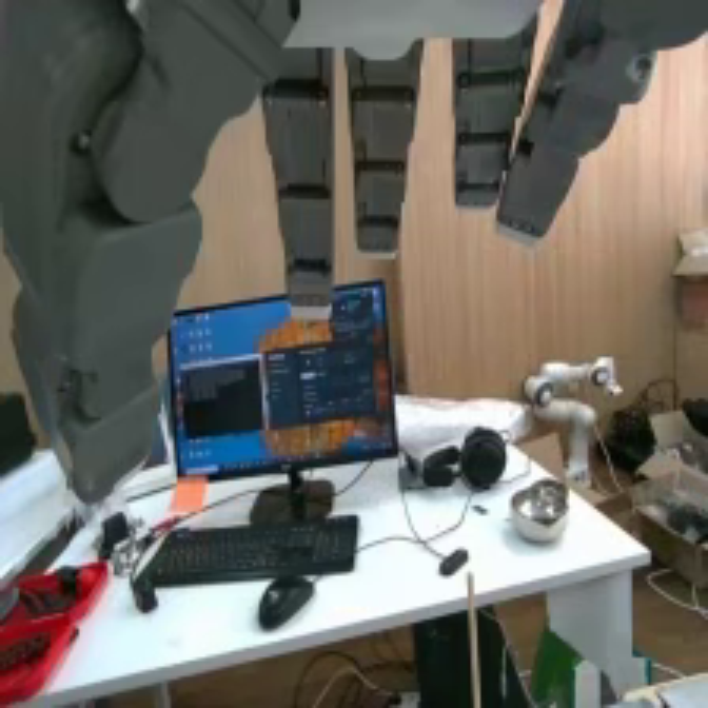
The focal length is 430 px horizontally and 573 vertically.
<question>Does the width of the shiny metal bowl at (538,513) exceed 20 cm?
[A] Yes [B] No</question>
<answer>B</answer>
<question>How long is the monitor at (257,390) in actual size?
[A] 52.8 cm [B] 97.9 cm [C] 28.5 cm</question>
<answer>A</answer>
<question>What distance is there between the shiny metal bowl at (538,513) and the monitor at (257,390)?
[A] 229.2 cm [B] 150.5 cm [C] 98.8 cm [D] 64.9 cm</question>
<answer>D</answer>
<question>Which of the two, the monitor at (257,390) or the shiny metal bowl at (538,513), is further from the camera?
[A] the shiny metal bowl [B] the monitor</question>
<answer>B</answer>
